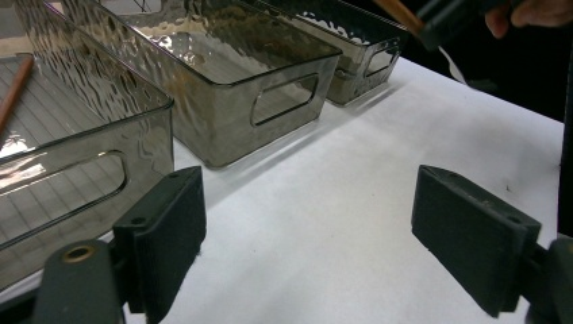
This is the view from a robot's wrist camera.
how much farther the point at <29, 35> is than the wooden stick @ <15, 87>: 4 centimetres
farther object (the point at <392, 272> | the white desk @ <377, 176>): the white desk @ <377, 176>
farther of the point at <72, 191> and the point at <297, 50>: the point at <297, 50>
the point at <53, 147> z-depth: 12 centimetres
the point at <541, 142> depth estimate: 40 centimetres
